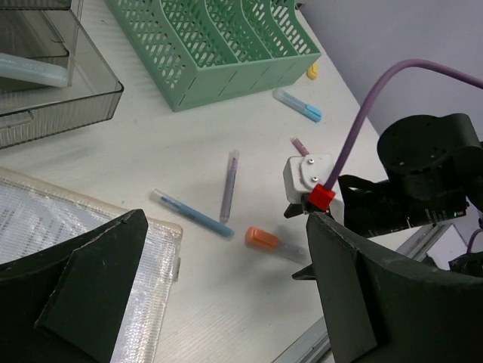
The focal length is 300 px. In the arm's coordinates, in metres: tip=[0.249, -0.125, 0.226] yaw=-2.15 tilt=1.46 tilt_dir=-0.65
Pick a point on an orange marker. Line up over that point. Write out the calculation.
Orange marker: pixel (264, 238)
Going straight down, the gripper lands at: (126, 293)
Error right in the image ≈ 0.165 m
Error up in the image ≈ 0.088 m
Image right, in the arm's axes = (cos(yaw), sin(yaw)) = (cos(-2.15), sin(-2.15)) = (-0.547, -0.837)
Image up, in the arm's axes = (-sin(yaw), cos(yaw)) = (0.837, -0.547)
Move = error right × image right + error up × image up = 0.165 × (-0.547, -0.837) + 0.088 × (0.837, -0.547) = (-0.017, -0.186) m
Goal = tip + move = (0.249, -0.125) + (-0.017, -0.186) = (0.232, -0.311) m
Distance to move = √((-0.017)² + (-0.186)²) = 0.187 m
Already lined up (within 0.02 m)? 0.187 ≥ 0.02, so no
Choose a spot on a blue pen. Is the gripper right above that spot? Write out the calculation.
Blue pen: pixel (193, 213)
Going straight down, the gripper lands at: (126, 293)
Error right in the image ≈ 0.061 m
Error up in the image ≈ 0.102 m
Image right, in the arm's axes = (cos(yaw), sin(yaw)) = (cos(-2.15), sin(-2.15)) = (-0.547, -0.837)
Image up, in the arm's axes = (-sin(yaw), cos(yaw)) = (0.837, -0.547)
Move = error right × image right + error up × image up = 0.061 × (-0.547, -0.837) + 0.102 × (0.837, -0.547) = (0.052, -0.107) m
Goal = tip + move = (0.249, -0.125) + (0.052, -0.107) = (0.301, -0.232) m
Distance to move = √(0.052² + (-0.107)²) = 0.119 m
Lined up (within 0.02 m)? 0.119 ≥ 0.02, so no
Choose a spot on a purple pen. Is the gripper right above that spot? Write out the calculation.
Purple pen: pixel (229, 185)
Going straight down, the gripper lands at: (126, 293)
Error right in the image ≈ 0.110 m
Error up in the image ≈ 0.158 m
Image right, in the arm's axes = (cos(yaw), sin(yaw)) = (cos(-2.15), sin(-2.15)) = (-0.547, -0.837)
Image up, in the arm's axes = (-sin(yaw), cos(yaw)) = (0.837, -0.547)
Move = error right × image right + error up × image up = 0.110 × (-0.547, -0.837) + 0.158 × (0.837, -0.547) = (0.072, -0.178) m
Goal = tip + move = (0.249, -0.125) + (0.072, -0.178) = (0.321, -0.303) m
Distance to move = √(0.072² + (-0.178)²) = 0.192 m
Lined up (within 0.02 m)? 0.192 ≥ 0.02, so no
